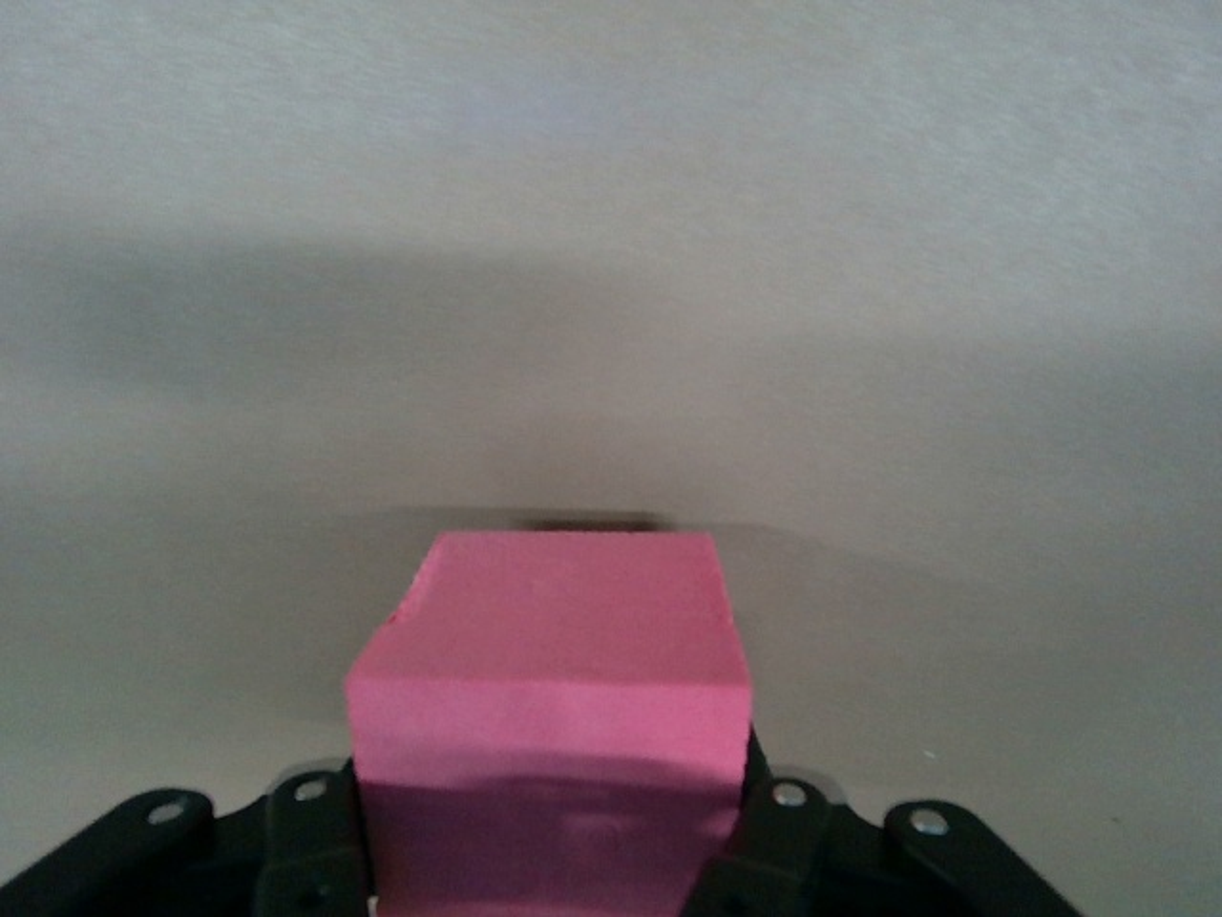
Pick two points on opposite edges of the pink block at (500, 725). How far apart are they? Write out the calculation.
Actual span ~ 6.2 cm
Edges: (352, 725), (749, 725)
Apparent span = 749 - 352 = 397 px
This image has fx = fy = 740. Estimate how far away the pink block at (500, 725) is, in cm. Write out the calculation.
Depth = focal length * actual span / apparent span = 740 * 6.2 / 397 = 11.6 cm
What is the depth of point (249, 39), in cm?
15.2
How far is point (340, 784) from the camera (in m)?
0.117
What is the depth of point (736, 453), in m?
0.175
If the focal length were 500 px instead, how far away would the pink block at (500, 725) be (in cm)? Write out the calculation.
Depth = focal length * actual span / apparent span = 500 * 6.2 / 397 = 7.8 cm
